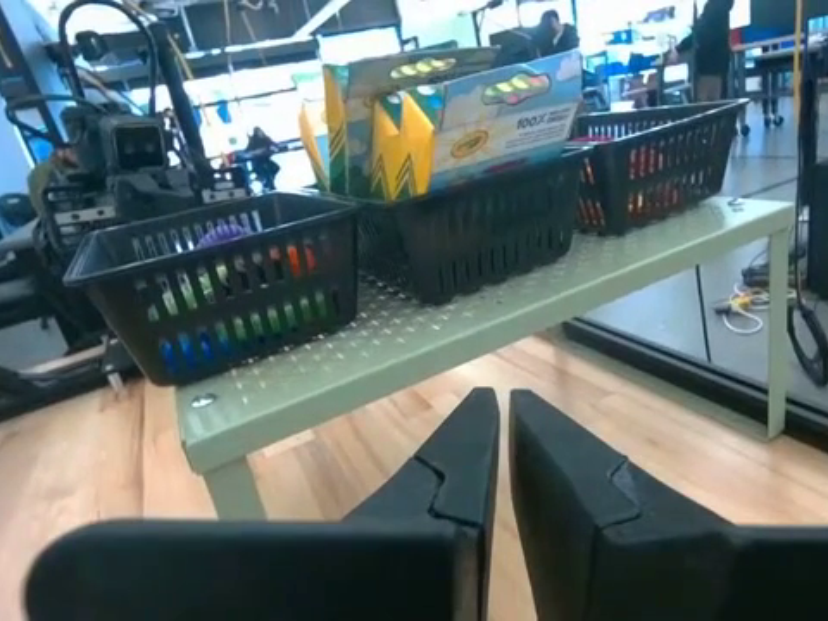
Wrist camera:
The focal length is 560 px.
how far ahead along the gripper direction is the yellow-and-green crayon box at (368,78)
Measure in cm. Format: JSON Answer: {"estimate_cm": 16.7}
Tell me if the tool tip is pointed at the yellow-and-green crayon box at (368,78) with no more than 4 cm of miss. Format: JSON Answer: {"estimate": false}
